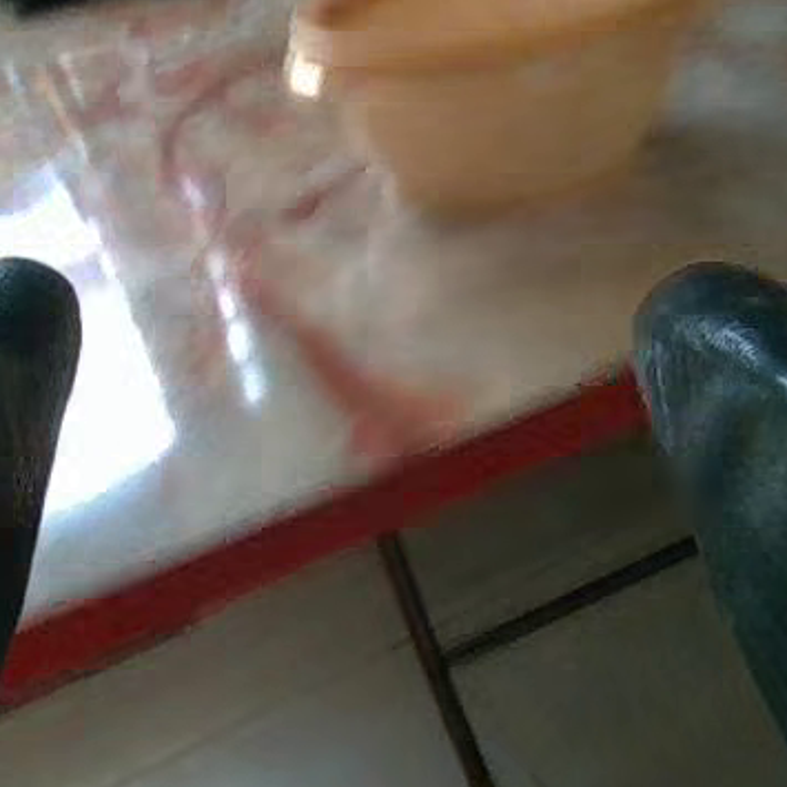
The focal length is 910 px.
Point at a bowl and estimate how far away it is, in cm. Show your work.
Location: (497, 58)
Opposite edges: (334, 108), (696, 21)
Apparent size = √((696 − 334)² + (108 − 21)²) = 372 px
True size ≈ 10.6 cm
Distance = focal length × true size / apparent size = 910 × 10.6 / 372 = 25.9 cm
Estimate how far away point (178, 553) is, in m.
0.186
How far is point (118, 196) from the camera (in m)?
0.359
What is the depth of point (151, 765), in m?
0.928
